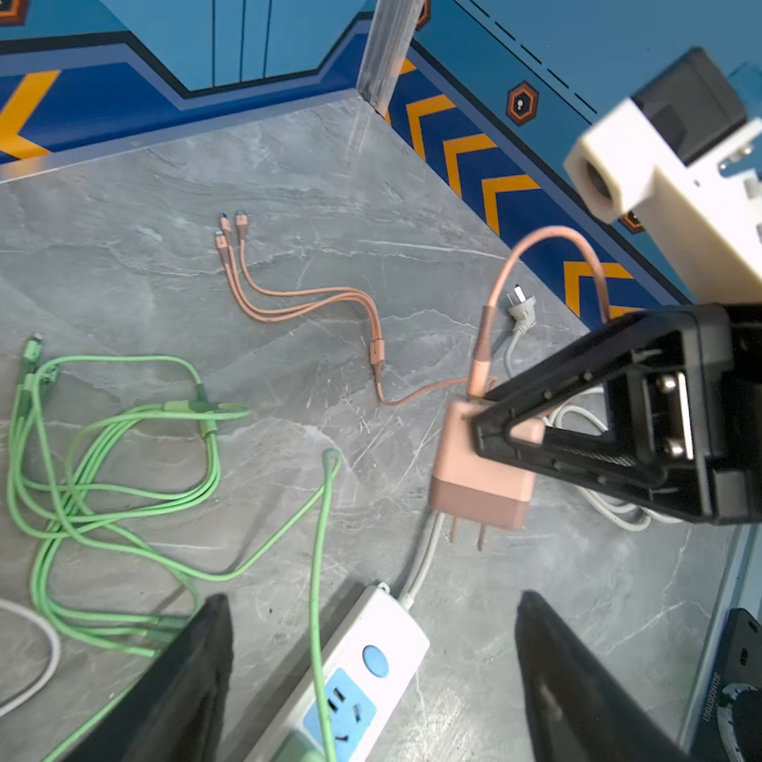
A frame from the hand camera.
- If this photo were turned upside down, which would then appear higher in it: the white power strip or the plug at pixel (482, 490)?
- The white power strip.
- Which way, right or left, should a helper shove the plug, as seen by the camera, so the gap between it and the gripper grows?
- Right.
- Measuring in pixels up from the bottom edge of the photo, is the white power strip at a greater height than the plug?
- No.
